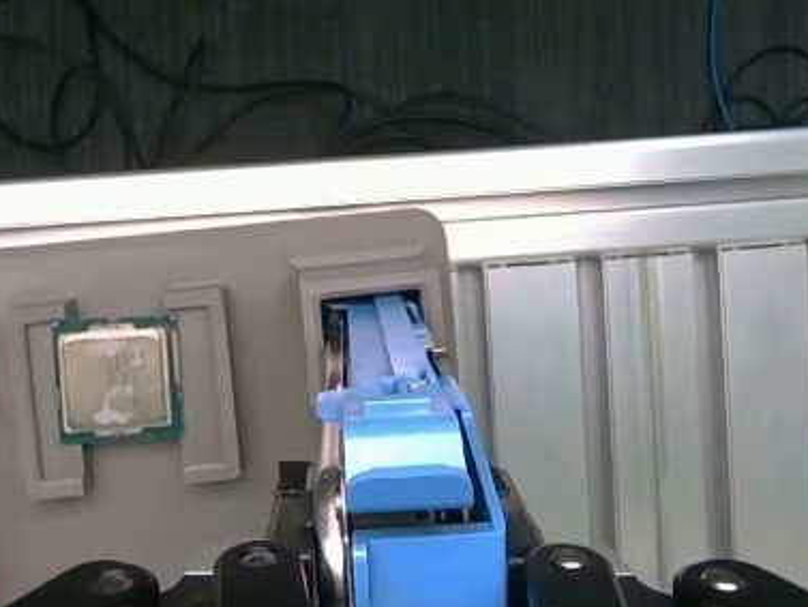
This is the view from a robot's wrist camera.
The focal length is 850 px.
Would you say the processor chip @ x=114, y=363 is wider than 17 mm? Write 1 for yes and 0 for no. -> 1
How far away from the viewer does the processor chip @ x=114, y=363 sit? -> 253 mm.
